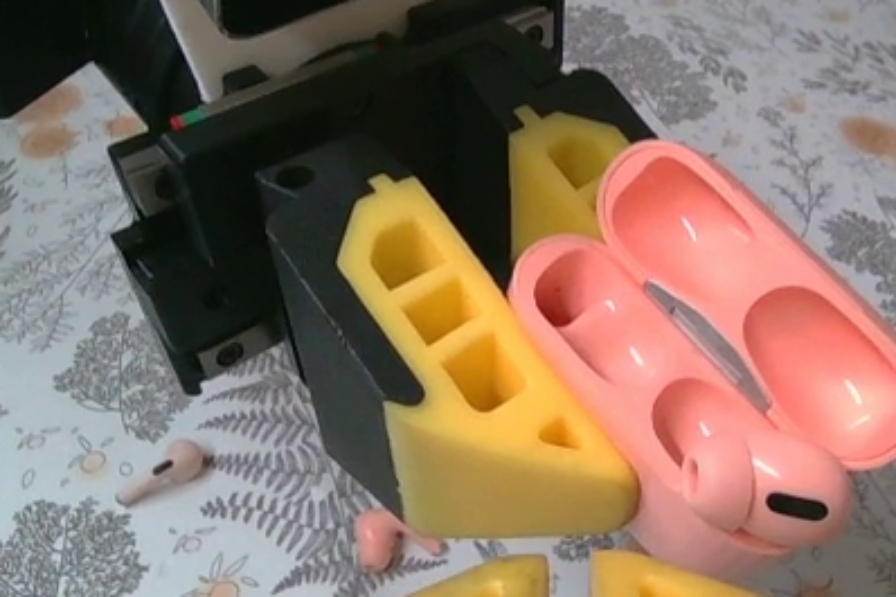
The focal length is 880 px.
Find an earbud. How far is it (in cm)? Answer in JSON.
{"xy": [185, 460], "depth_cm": 33.2}
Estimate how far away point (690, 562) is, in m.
0.132
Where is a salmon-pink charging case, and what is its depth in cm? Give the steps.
Location: (726, 359)
Endpoints: (559, 234), (847, 516)
Size in pixels = sqrt((847 - 559)**2 + (516 - 234)**2) = 403 px
True size ~ 6.1 cm
Distance = focal length * true size / size in pixels = 880 * 6.1 / 403 = 13.3 cm
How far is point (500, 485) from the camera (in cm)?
13.2
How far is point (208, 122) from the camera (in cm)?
14.7
